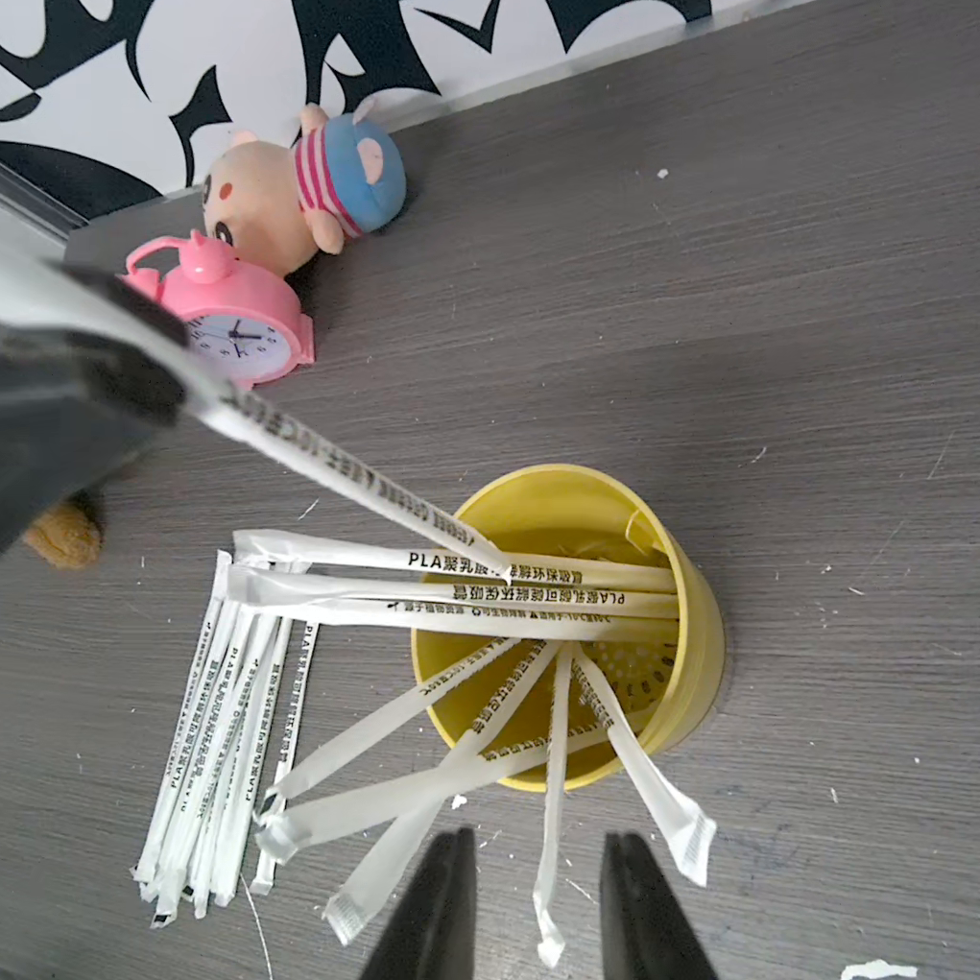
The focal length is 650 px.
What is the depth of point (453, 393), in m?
0.49
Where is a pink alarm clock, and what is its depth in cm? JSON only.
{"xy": [240, 308], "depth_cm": 47.2}
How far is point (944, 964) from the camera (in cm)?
29.5
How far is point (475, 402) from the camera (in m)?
0.48
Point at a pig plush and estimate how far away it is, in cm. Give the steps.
Position in the image: (291, 200)
Endpoints: (205, 228), (395, 148)
Size in the image = sqrt((395 - 205)^2 + (228 - 148)^2) = 206 px
True size ≈ 16.1 cm
Distance from the camera = focal length * true size / size in the image = 650 * 16.1 / 206 = 50.8 cm
